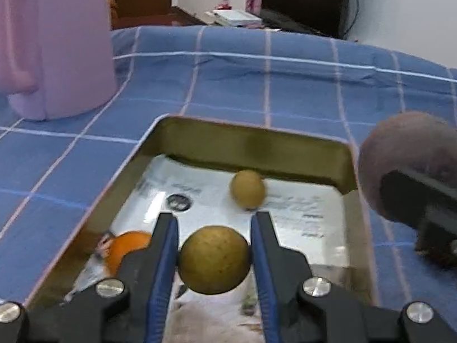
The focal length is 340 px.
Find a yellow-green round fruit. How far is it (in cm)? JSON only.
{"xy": [214, 267], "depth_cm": 10.7}
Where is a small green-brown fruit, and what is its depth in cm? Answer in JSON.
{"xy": [247, 188], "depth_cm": 23.3}
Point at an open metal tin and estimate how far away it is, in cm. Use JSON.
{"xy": [257, 140], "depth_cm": 25.8}
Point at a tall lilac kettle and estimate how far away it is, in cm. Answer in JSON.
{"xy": [47, 16], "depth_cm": 29.3}
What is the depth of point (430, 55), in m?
1.22
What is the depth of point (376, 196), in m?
0.12
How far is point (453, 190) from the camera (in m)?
0.09
